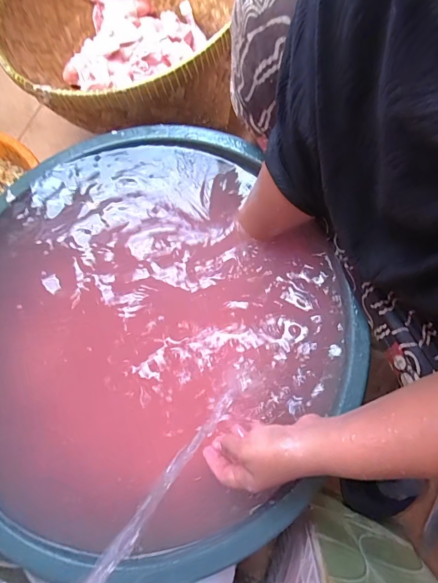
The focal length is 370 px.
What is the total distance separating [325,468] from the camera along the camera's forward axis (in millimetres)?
329

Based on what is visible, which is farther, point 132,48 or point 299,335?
point 132,48

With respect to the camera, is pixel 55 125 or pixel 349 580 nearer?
pixel 349 580

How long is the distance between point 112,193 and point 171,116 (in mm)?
183

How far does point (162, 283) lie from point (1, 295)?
20.6 centimetres

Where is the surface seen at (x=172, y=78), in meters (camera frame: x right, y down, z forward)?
(-0.065, -0.319, 0.525)

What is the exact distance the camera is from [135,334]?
490 millimetres

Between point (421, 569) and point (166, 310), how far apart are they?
0.448 meters

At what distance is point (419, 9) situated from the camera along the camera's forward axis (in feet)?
0.470

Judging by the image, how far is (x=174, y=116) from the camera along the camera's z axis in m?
0.605

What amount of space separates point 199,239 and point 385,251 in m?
0.267

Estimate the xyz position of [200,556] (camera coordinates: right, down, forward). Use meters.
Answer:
(-0.013, 0.269, 0.423)

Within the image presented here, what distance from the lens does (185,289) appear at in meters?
0.491

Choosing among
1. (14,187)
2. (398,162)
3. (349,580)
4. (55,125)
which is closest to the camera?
(398,162)

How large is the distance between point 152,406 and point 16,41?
70.1cm

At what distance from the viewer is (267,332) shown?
0.468m

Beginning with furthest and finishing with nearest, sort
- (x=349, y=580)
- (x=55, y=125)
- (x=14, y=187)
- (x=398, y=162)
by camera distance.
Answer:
(x=55, y=125), (x=14, y=187), (x=349, y=580), (x=398, y=162)

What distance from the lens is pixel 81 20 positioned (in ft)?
2.396

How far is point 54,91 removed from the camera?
0.536 metres

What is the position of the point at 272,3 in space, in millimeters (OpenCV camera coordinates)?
(46, -242, 279)

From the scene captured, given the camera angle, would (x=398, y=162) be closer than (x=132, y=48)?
Yes

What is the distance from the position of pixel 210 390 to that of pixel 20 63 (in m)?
0.644

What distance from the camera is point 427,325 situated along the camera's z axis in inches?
13.60
